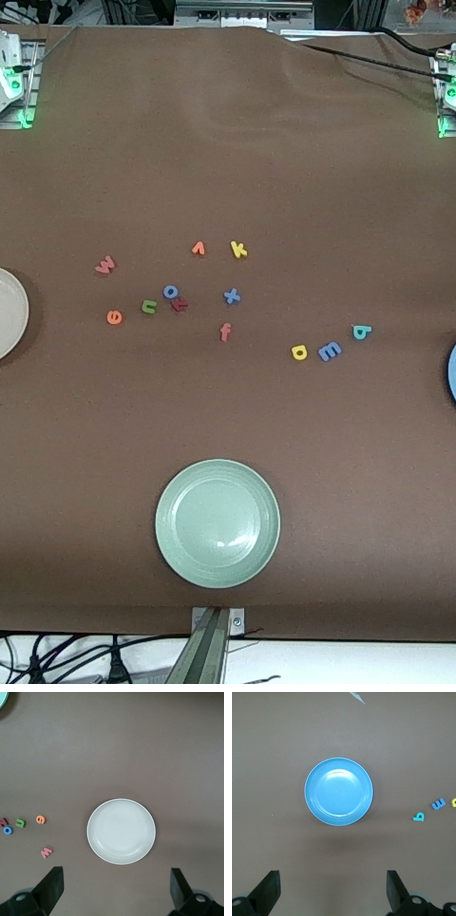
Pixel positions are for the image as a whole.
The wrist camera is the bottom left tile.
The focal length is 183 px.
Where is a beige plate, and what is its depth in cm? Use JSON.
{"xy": [122, 831], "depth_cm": 54.5}
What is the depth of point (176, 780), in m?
0.52
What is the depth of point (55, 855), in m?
0.57
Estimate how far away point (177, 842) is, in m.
0.55
